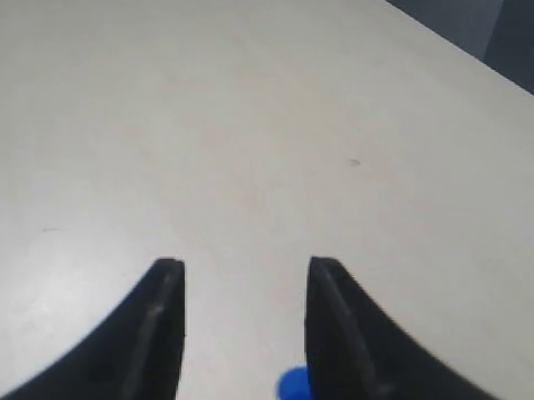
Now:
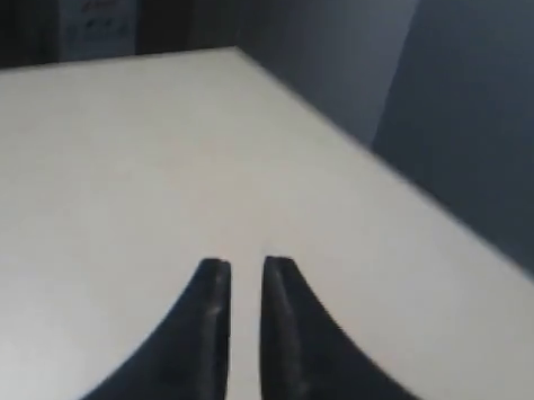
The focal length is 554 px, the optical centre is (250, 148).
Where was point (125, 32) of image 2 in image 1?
out of view
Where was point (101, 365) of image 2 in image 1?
hidden
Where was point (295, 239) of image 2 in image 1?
[380, 163]
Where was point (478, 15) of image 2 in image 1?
out of view
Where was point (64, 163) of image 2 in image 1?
[120, 74]
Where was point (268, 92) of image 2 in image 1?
[354, 2]
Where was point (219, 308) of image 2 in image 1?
on the gripper
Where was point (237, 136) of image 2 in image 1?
[315, 49]
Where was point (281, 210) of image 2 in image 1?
[363, 130]
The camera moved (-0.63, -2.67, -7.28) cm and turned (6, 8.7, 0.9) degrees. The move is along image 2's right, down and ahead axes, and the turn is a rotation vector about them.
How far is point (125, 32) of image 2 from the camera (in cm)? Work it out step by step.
Same point in image 1: out of view, so can't triangulate
Estimated depth ≈ 147.9 cm
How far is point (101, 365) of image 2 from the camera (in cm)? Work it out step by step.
Same point in image 1: hidden, so can't triangulate
Estimated depth ≈ 35.6 cm
